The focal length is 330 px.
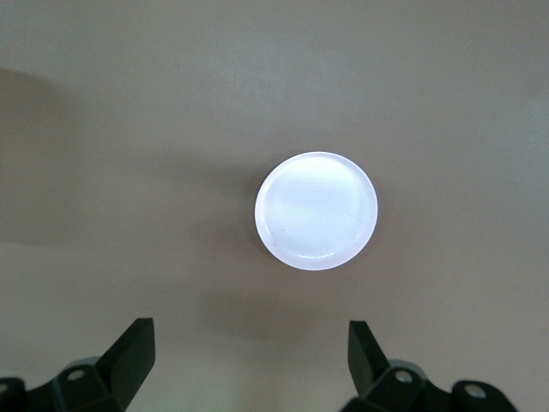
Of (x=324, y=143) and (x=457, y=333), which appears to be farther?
(x=457, y=333)

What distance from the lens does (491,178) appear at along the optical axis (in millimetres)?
509

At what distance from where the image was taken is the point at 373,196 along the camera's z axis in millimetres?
496

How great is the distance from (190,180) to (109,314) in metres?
0.28

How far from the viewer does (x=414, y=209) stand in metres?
0.52

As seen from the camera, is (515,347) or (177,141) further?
(515,347)

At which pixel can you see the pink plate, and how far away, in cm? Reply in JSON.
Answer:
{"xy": [316, 210], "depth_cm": 51.2}

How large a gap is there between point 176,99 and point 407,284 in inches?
18.31

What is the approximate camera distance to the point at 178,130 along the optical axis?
0.48m

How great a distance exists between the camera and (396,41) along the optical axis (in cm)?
45.7

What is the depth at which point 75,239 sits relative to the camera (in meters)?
0.52

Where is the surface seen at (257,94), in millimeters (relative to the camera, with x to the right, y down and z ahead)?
(-27, -160, 472)

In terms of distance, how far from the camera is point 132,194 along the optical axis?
50.5 cm

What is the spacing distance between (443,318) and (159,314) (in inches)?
19.13

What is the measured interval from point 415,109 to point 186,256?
41.5cm

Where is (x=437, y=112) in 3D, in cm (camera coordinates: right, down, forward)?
(23.4, -13.9, 48.2)

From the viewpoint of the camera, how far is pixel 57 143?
1.590ft

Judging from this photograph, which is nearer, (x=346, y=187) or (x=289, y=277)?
(x=346, y=187)
